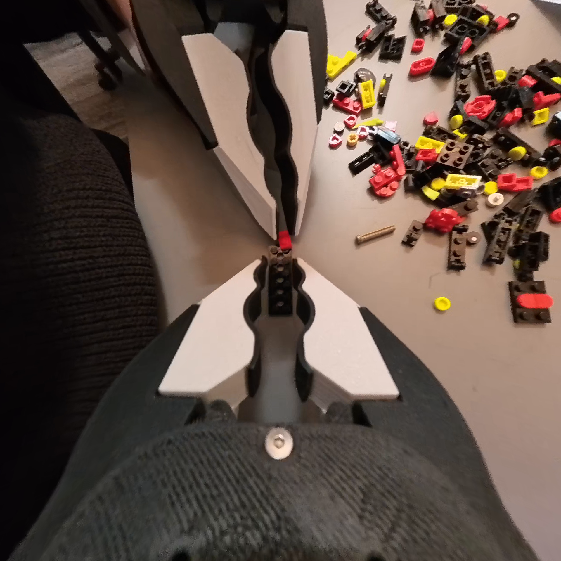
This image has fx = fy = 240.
How much further from the lens than the point at (10, 451) is the point at (495, 309)? [centimeters]

3.7 cm.

what is distance of the black plate located at (280, 285) to the camera
[centimeters]

15.7 cm.

i need the depth for the point at (188, 137)
[centimeters]

19.5 cm.

Report the depth value at the point at (282, 204). [centimeters]

15.3 cm.

The black plate located at (280, 285) to the point at (10, 451), how far? [centimeters]

14.7 cm.

Tell me how far into the scene the point at (254, 328) sits, measured from the camera. [centimeters]

15.4 cm.

Let me check the distance from the point at (282, 204) to the point at (188, 137). [centimeters]

11.2 cm.

Along the viewing direction, how far away is the point at (472, 397)? [centimeters]

13.3 cm.

